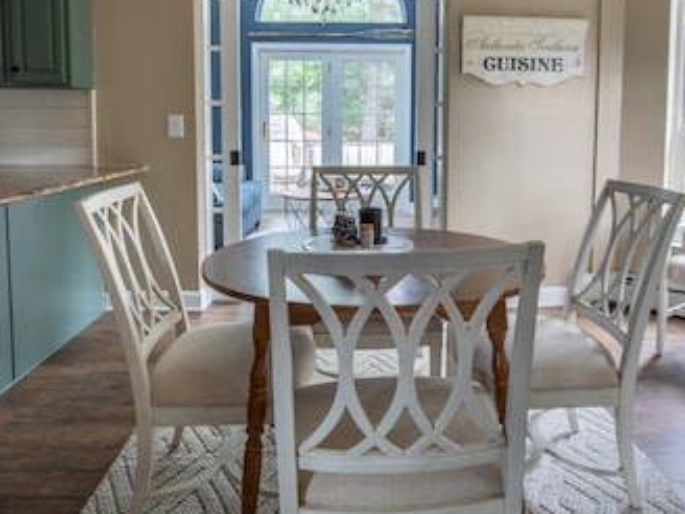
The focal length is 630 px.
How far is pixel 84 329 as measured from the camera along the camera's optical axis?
3521mm

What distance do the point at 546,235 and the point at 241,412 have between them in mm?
2542

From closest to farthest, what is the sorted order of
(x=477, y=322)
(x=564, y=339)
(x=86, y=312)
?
(x=477, y=322) < (x=564, y=339) < (x=86, y=312)

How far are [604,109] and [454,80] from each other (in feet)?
2.98

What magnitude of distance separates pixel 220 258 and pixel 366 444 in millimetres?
911

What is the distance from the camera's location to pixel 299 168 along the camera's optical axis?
751 centimetres

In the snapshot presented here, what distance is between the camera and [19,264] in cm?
283

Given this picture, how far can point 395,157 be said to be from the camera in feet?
24.5

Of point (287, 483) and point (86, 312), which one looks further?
point (86, 312)

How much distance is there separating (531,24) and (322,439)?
114 inches

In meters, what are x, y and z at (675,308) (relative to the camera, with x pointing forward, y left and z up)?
(3.12, -1.69, -0.25)

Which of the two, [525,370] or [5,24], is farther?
[5,24]

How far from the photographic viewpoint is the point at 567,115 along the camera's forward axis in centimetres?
354

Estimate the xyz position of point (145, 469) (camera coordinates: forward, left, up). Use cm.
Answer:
(178, 52, -55)

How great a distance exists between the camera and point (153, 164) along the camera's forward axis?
3.68 m

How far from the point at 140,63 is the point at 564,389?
2948 mm

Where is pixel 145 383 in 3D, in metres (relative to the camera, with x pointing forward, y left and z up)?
(1.70, 0.50, -0.32)

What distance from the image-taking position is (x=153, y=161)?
145 inches

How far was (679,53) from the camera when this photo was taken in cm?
338

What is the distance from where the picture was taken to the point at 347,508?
1.28 metres

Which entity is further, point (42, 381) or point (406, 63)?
point (406, 63)

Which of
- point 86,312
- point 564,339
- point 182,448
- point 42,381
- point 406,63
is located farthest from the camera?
point 406,63

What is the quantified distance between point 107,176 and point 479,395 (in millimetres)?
2344
